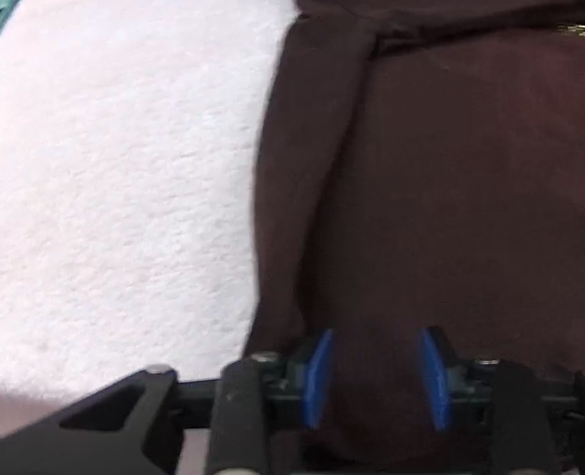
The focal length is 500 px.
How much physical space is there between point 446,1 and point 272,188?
17.2 centimetres

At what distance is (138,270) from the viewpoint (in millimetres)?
221

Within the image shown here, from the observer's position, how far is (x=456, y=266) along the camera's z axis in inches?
7.37

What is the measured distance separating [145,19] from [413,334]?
29.3 centimetres

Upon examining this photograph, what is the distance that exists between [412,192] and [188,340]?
0.114 m

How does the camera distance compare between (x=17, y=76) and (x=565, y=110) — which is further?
(x=17, y=76)

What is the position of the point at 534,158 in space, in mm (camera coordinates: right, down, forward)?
(112, -37, 210)

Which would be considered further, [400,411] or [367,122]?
[367,122]

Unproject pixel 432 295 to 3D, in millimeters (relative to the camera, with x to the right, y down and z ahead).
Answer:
(53, 22, 183)

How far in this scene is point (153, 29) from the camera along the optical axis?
1.058 feet

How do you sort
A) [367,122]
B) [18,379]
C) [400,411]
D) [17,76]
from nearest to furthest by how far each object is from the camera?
[400,411] < [18,379] < [367,122] < [17,76]

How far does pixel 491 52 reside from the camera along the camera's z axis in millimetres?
248

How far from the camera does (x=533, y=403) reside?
0.253ft

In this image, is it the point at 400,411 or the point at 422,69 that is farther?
the point at 422,69

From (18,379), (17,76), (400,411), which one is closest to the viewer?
(400,411)

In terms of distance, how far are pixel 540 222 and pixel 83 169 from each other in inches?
9.22

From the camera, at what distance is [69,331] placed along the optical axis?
209 millimetres

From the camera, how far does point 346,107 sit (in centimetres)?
24.2

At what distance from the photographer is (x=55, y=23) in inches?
13.71

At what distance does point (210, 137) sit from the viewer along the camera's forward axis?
259mm

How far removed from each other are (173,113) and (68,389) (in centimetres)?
15.9

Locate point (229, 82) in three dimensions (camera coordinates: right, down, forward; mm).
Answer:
(-39, -90, 281)

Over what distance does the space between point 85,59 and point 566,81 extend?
31.3cm
